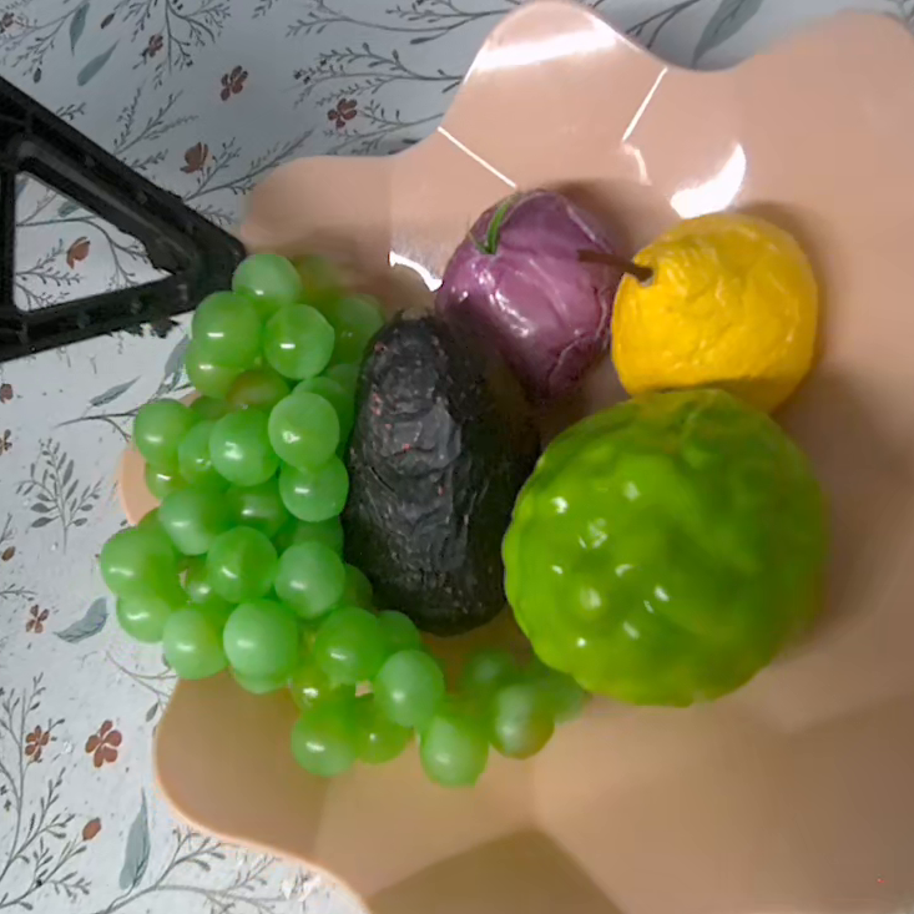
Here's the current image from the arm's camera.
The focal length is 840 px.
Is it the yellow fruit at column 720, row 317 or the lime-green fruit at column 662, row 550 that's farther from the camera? The yellow fruit is further away.
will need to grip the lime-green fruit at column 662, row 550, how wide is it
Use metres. About 0.071 m, judging by the image.
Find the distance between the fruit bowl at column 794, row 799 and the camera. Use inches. Its depth is about 7.3 in.
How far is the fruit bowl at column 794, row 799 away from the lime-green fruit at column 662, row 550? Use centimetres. 6.3 cm
